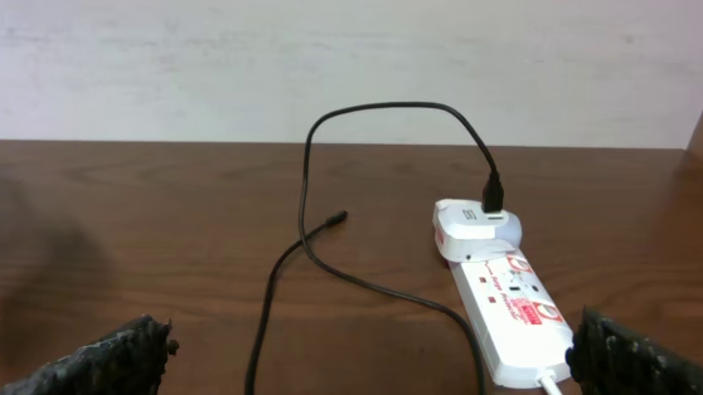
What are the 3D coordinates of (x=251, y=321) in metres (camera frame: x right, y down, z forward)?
(-0.078, 0.097, 0.318)

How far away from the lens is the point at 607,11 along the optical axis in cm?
53.5

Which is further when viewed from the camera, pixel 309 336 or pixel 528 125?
pixel 528 125

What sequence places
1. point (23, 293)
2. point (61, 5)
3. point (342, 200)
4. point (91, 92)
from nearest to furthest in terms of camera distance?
point (23, 293), point (342, 200), point (61, 5), point (91, 92)

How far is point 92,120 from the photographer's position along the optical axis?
0.59 metres

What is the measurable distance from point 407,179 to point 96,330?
0.36 meters

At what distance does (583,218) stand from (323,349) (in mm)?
330

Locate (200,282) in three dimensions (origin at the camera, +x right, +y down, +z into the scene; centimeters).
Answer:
(-13.1, 7.4, 35.6)

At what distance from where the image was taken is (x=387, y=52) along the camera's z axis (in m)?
0.55

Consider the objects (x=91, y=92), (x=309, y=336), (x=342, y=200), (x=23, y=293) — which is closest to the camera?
(x=309, y=336)

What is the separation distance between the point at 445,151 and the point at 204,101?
0.35 meters

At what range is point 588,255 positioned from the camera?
39.0 centimetres

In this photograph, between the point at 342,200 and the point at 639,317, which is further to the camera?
the point at 342,200

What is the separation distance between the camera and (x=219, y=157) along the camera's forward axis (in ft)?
1.86

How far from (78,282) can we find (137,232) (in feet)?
0.25

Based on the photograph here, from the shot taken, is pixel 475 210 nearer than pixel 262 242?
Yes

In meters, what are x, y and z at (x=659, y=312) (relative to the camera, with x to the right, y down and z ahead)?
(0.253, 0.095, 0.325)

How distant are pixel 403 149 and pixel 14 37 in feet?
1.74

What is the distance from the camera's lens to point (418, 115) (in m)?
0.59

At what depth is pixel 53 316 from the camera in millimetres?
322

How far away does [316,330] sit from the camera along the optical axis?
0.31 meters

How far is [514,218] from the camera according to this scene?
340 millimetres

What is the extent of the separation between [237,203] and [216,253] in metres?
0.09
